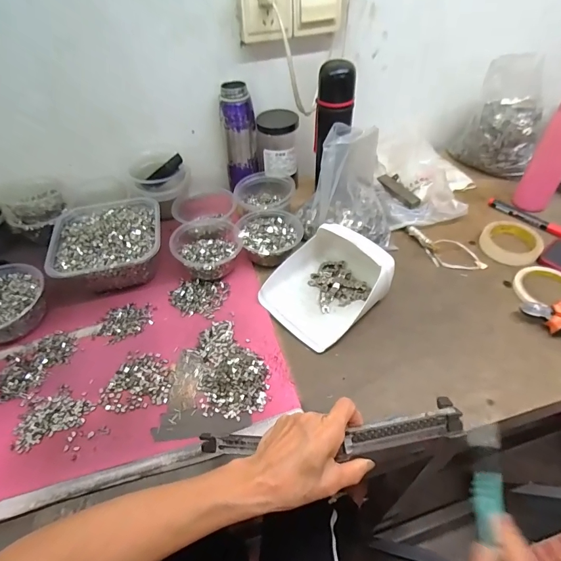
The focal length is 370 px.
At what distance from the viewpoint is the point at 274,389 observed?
0.49m

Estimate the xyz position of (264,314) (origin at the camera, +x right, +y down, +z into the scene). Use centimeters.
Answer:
(-2.5, 5.3, 57.1)

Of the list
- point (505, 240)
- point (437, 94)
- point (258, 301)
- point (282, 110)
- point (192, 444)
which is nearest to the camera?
point (192, 444)

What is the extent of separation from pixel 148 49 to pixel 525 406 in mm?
794

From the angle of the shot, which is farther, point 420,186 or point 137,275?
point 420,186

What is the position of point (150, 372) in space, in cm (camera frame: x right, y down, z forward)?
(-17.9, 12.7, 50.7)

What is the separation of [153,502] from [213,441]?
104mm

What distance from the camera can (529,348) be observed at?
523 millimetres

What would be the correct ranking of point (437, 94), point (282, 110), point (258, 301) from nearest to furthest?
point (258, 301)
point (282, 110)
point (437, 94)

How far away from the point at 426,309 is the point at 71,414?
20.50 inches

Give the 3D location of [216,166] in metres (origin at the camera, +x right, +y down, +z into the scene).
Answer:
(-0.135, -0.240, 0.777)

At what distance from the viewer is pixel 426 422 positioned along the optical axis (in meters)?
0.39

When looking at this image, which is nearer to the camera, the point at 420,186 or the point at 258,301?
the point at 258,301

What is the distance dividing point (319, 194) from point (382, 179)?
209mm

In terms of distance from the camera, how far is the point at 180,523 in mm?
299

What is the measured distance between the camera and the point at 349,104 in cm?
64.4

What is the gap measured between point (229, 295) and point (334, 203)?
26.6 cm

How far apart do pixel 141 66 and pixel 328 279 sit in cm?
49.9

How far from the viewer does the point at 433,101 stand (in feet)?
2.82

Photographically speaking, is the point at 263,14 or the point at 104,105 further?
the point at 104,105

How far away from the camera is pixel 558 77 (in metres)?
0.85

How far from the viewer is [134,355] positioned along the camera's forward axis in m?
0.53

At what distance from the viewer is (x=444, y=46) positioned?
777mm
